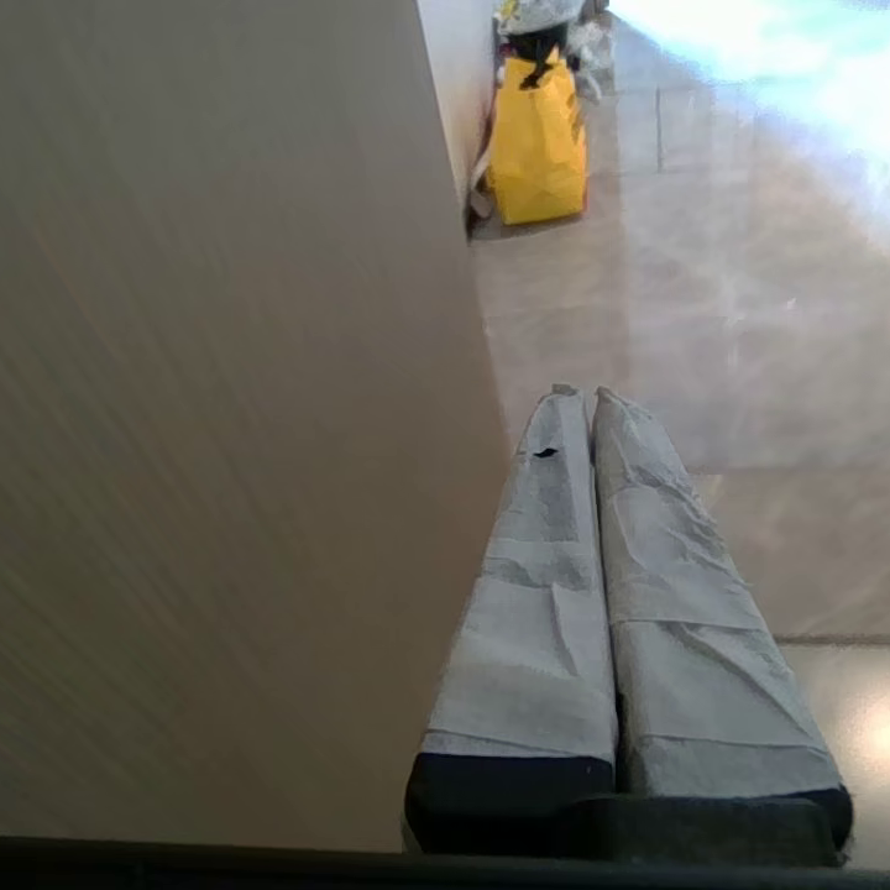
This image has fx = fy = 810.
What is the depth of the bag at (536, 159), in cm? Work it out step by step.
Physical span ≈ 29.6 cm
Opposite edges: (527, 61), (543, 219)
Span in pixels = √((543 - 527)² + (219 - 61)²) = 159 px
Distance from the camera = focal length · physical span / span in pixels = 810 · 29.6 / 159 = 150.8 cm
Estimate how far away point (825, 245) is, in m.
1.369
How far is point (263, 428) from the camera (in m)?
0.284
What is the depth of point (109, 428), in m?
0.205
